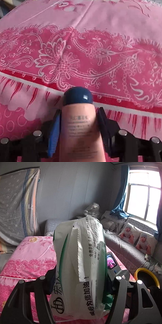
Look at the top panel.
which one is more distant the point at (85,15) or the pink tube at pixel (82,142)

point at (85,15)

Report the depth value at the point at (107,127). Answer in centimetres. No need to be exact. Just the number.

8

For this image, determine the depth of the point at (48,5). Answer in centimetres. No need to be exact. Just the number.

26

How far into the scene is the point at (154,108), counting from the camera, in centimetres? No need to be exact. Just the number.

11

